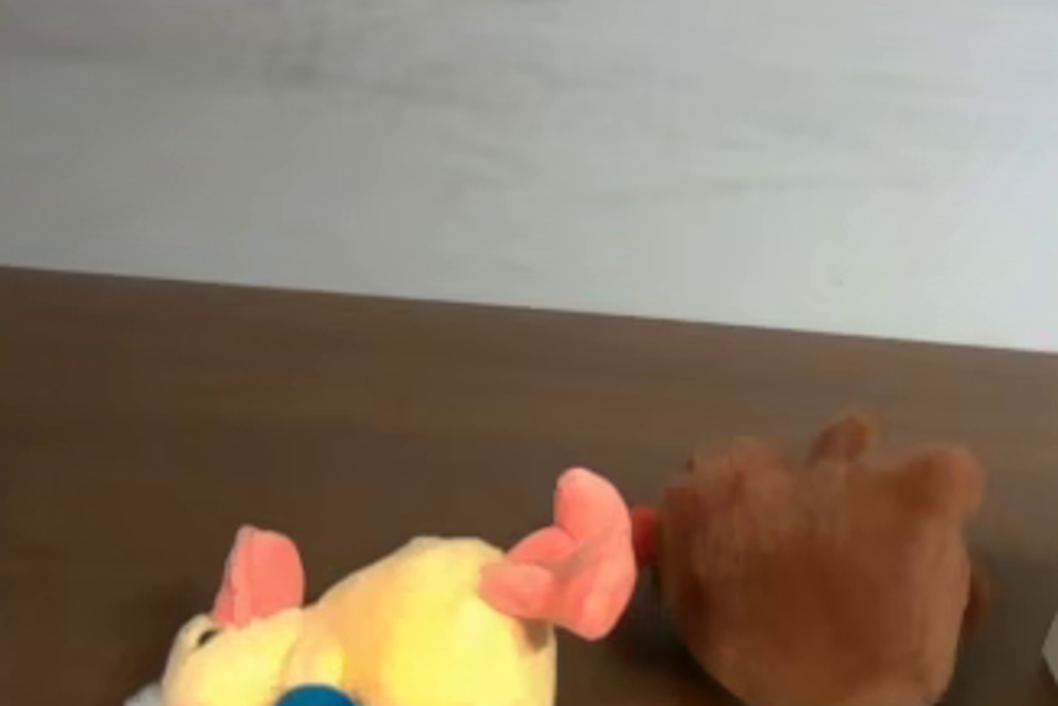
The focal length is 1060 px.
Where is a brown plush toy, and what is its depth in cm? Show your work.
Location: (825, 587)
Edge pixels: (667, 611), (964, 549)
Apparent span = sqrt((964 - 667)**2 + (611 - 549)**2) = 303 px
Real span ~ 9.7 cm
Depth = focal length * real span / apparent span = 1060 * 9.7 / 303 = 33.9 cm
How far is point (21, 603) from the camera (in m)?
0.368
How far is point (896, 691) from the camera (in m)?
0.332
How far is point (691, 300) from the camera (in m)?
0.636
